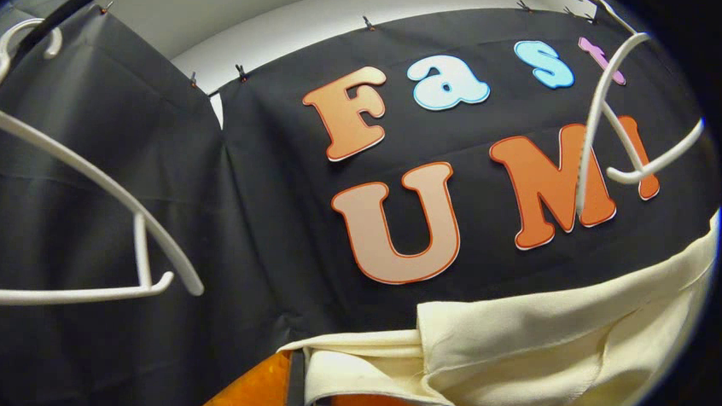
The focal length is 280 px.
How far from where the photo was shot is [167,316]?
382mm

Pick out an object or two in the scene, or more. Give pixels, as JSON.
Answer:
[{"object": "cloth", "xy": [531, 352]}]

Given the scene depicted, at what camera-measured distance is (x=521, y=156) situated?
61.0 centimetres

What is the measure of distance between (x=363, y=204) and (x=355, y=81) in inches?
18.23

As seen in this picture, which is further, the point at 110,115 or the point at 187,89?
the point at 187,89

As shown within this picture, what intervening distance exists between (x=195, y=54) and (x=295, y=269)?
2072mm

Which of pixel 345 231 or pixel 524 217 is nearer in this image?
pixel 524 217

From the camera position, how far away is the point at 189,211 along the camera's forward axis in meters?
0.579

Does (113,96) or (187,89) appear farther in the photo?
(187,89)

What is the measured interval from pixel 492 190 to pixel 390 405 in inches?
26.14

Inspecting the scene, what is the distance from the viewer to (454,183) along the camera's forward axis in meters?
0.675

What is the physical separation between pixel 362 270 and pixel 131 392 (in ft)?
2.120

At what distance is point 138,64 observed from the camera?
476 millimetres

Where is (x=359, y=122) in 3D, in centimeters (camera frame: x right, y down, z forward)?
(0.3, -27.2, 78.3)

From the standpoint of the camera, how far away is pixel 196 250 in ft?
1.812

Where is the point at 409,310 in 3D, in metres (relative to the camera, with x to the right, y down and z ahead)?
(0.141, 0.323, 0.682)

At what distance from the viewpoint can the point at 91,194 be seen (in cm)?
30.4

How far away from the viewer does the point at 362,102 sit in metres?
0.794
